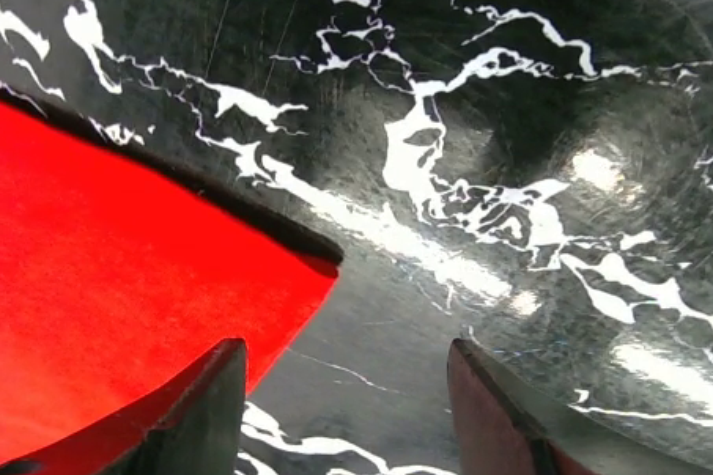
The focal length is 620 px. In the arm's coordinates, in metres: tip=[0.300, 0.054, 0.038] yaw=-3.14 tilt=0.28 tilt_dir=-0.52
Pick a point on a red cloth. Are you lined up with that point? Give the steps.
Red cloth: pixel (33, 277)
Where the gripper would land: (372, 271)
Gap right in the image ~ -0.114 m
Gap up in the image ~ -0.023 m
Image right, in the arm's axes = (cos(yaw), sin(yaw)) = (cos(-3.14), sin(-3.14)) = (-1.000, -0.002)
Image up, in the arm's axes = (-sin(yaw), cos(yaw)) = (0.002, -1.000)
Move = gap right * image right + gap up * image up = -0.114 * (-1.000, -0.002) + (-0.023) * (0.002, -1.000) = (0.114, 0.023) m
Target = tip + move = (0.300, 0.054) + (0.114, 0.023) = (0.414, 0.077) m
Length of the move = sqrt(0.114**2 + 0.023**2) = 0.116 m
Lined up (within 0.02 m)? 0.116 >= 0.02, so no
